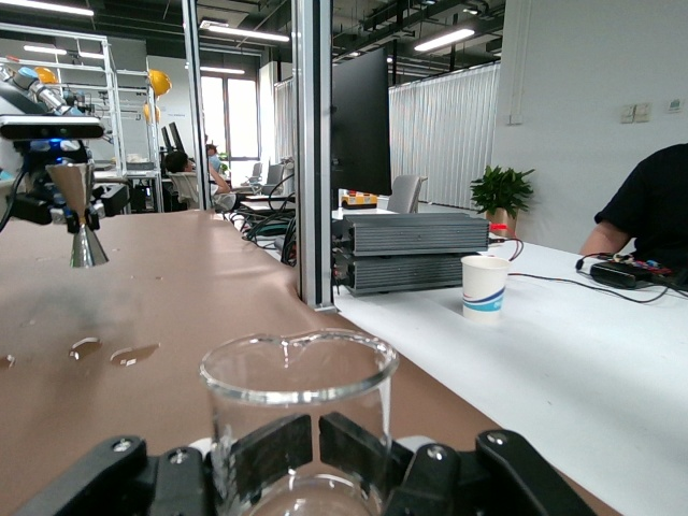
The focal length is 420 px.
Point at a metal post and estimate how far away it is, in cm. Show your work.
Pixel: (318, 241)
Edges: (295, 155), (329, 155)
Span in the image = 329 - 295 = 34 px
Real span ≈ 4.6 cm
Depth = focal length × real span / span in the image = 420 × 4.6 / 34 = 56.8 cm
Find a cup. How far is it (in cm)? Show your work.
Pixel: (302, 441)
Edges: (213, 422), (388, 422)
Span in the image = 388 - 213 = 175 px
Real span ≈ 4.5 cm
Depth = focal length × real span / span in the image = 420 × 4.5 / 175 = 10.8 cm
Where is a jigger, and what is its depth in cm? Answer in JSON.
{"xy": [72, 177], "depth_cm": 47.4}
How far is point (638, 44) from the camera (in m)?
2.902
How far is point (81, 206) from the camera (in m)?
0.488
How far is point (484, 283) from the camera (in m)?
0.575
